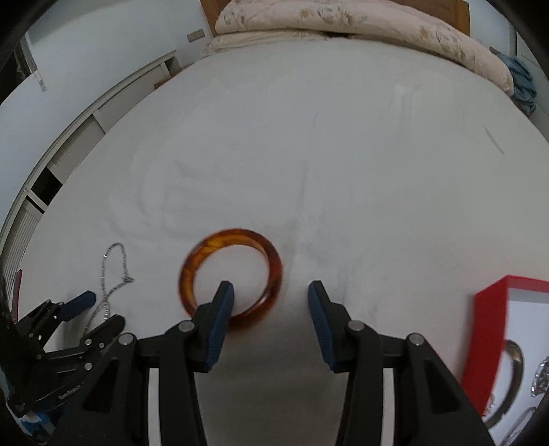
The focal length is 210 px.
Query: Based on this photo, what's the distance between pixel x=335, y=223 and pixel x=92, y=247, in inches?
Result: 11.2 in
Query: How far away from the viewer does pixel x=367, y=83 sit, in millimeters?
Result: 278 mm
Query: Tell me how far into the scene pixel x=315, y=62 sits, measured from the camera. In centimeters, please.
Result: 39.0 cm
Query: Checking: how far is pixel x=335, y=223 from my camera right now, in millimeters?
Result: 148 mm
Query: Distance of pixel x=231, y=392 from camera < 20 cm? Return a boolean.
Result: true
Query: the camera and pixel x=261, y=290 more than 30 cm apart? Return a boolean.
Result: false
